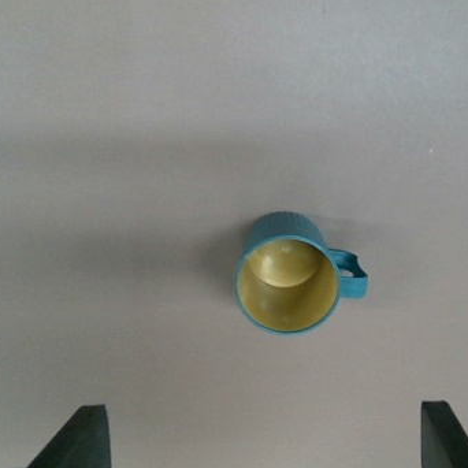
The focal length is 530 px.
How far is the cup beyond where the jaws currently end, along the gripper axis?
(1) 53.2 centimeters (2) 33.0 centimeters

2

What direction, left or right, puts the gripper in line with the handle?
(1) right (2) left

1

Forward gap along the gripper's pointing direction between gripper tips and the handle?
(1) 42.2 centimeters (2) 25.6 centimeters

2

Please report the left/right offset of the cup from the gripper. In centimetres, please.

right by 0.6 centimeters

